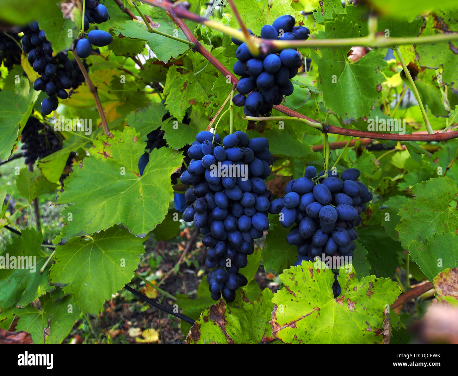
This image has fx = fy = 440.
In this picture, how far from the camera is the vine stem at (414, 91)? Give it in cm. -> 59.5 cm
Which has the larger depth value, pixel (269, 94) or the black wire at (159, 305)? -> the black wire at (159, 305)
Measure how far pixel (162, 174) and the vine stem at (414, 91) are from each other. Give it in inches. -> 14.4 in
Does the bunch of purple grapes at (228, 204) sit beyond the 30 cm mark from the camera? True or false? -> true
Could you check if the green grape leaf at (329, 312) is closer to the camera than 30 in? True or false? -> true
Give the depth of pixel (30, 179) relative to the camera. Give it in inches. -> 31.3 in
